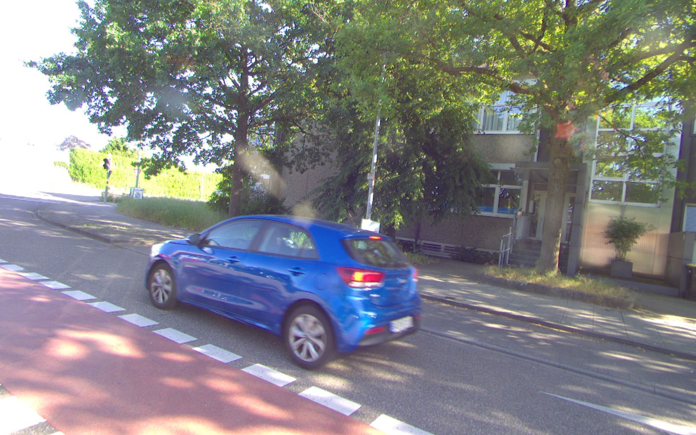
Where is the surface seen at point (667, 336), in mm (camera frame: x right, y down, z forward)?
(5664, 2022, 7073)

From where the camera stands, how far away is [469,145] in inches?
573

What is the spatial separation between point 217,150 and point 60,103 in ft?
24.7

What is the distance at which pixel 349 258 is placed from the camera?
157 inches

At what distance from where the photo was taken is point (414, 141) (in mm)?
14264

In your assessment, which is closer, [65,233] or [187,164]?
[65,233]

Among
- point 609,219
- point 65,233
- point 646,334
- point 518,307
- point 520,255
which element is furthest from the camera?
point 520,255

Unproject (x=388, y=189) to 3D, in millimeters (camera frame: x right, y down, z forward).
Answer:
(1404, -932, 14018)

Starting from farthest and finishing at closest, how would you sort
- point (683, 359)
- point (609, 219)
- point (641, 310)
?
1. point (609, 219)
2. point (641, 310)
3. point (683, 359)

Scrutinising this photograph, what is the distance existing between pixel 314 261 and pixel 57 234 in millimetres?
10984

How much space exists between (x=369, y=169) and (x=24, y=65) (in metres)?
11.4

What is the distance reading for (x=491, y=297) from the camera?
8804 millimetres

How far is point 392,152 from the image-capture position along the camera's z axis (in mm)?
13725

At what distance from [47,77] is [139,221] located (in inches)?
234

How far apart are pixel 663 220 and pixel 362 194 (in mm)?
11705

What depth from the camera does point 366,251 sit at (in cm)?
406

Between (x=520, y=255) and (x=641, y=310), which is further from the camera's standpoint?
(x=520, y=255)

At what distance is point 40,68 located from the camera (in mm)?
12906

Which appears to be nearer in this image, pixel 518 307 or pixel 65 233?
pixel 518 307

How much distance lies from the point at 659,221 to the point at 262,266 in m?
17.0

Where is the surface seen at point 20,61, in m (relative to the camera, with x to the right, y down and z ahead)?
(-10.24, -4.68, 12.64)

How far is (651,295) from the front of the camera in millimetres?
12092

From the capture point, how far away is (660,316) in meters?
8.58
